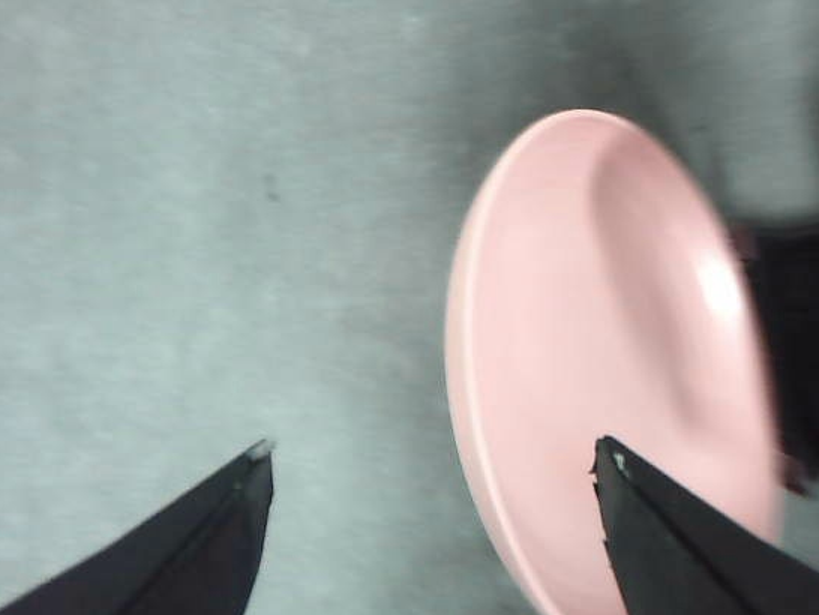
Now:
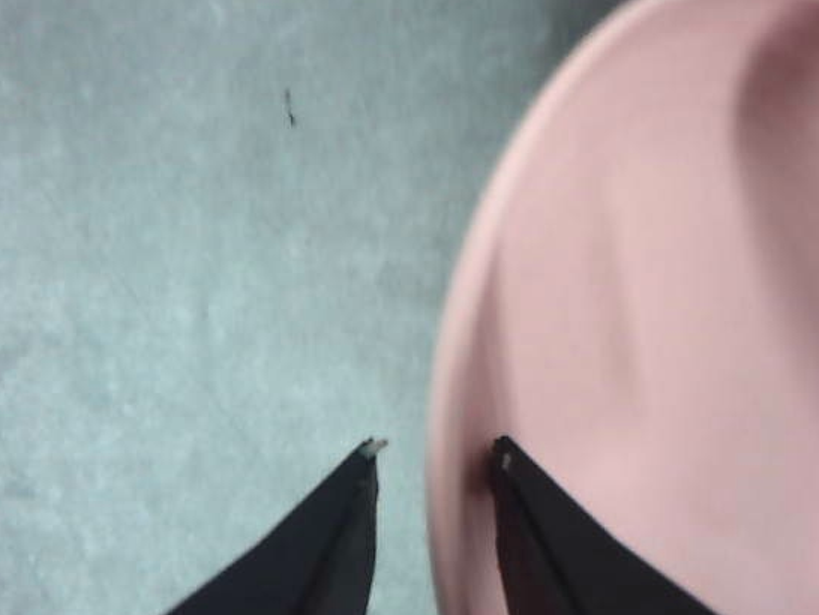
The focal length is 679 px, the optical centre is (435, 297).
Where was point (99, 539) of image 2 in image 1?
[62, 558]
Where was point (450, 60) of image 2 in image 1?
[398, 161]
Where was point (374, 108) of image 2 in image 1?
[339, 191]
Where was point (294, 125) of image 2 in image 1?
[274, 201]
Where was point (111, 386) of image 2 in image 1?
[88, 415]
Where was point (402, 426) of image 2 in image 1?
[354, 434]
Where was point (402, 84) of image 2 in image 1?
[362, 175]
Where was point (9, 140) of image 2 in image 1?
[6, 204]
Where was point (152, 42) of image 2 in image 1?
[154, 133]
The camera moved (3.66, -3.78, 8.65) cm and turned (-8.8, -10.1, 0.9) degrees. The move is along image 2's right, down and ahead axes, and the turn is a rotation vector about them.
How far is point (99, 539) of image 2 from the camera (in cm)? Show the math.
Same point in image 1: (62, 558)
Lens distortion: small
Without the rotation = (62, 558) rotated by (8.8, 10.1, -0.9) degrees = (221, 434)
Parallax in x = 221 - 99 = 122 px
Pixels from centre = 221 - 435 = -214 px
Depth = (focal length * move right - pixels from centre * move ahead) / parallax = (679 * 3.66 - (-214) * 8.65) / 122 = (2485.14 - (-1851.1)) / 122 = 4336.24 / 122 = 35.5 cm
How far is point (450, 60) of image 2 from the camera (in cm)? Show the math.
Same point in image 1: (398, 161)
Lens distortion: small
Without the rotation = (398, 161) rotated by (8.8, 10.1, -0.9) degrees = (516, 46)
Parallax in x = 516 - 450 = 66 px
Pixels from centre = 516 - 435 = 81 px
Depth = (focal length * move right - pixels from centre * move ahead) / parallax = (679 * 3.66 - 81 * 8.65) / 66 = (2485.14 - 700.65) / 66 = 1784.49 / 66 = 27.0 cm
